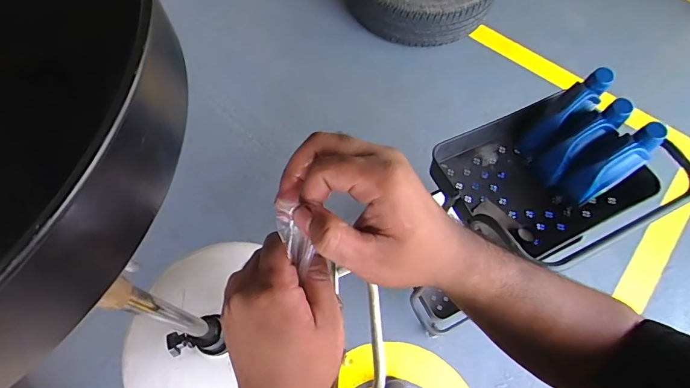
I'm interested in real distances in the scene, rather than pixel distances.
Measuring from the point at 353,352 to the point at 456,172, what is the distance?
2.110 ft

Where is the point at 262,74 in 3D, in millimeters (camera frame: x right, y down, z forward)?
(-352, -509, 1823)

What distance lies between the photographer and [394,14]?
1.789 metres

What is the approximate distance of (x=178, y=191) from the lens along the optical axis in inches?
61.13

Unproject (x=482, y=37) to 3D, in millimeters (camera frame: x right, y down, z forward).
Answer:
(612, -698, 1913)

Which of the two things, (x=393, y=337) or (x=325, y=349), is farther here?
(x=393, y=337)

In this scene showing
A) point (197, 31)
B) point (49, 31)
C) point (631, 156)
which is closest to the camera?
point (49, 31)

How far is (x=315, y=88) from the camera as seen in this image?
6.045 ft

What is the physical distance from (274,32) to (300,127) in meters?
0.541

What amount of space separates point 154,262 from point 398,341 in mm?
858

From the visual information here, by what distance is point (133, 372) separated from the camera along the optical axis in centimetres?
73.1

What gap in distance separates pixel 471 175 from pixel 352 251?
727 mm

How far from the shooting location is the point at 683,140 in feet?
4.761

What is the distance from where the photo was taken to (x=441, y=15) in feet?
5.857

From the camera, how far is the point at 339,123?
70.04 inches

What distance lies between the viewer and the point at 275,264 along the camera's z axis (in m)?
0.284

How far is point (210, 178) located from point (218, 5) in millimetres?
993

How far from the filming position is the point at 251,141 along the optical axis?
1740 millimetres

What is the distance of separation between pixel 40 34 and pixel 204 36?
1522 millimetres

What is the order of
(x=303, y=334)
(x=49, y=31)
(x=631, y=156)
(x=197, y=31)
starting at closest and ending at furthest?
(x=303, y=334) → (x=49, y=31) → (x=631, y=156) → (x=197, y=31)

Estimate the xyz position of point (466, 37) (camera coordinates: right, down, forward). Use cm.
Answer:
(54.1, -70.0, 191.1)

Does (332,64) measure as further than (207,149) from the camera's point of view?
Yes

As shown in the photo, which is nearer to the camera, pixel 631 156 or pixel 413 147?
pixel 631 156
